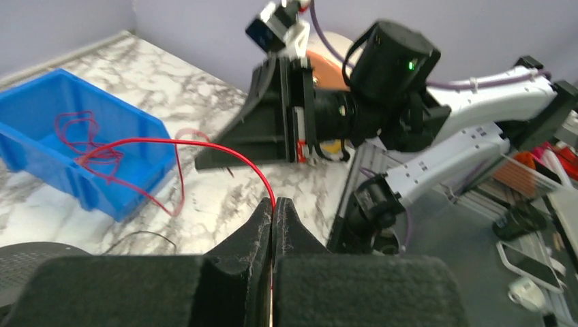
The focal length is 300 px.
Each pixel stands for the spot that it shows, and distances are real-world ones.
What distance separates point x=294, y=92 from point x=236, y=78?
About 25.5 in
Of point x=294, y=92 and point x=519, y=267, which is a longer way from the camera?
Point x=519, y=267
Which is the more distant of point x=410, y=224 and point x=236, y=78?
Point x=236, y=78
